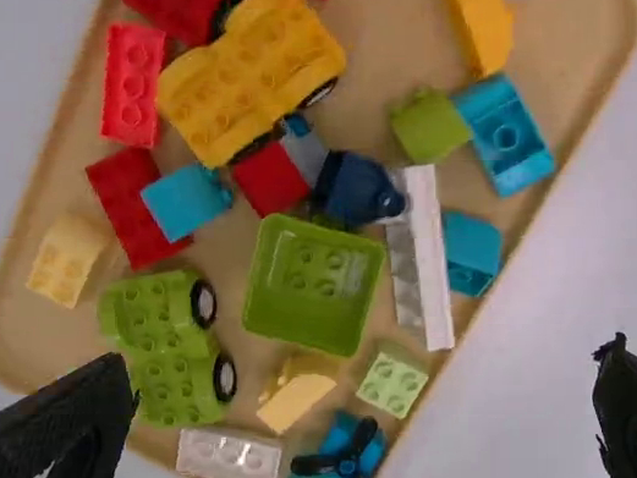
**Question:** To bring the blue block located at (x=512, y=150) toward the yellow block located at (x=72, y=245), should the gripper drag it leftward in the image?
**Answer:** yes

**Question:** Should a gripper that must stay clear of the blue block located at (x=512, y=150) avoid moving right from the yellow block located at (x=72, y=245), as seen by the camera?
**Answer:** yes

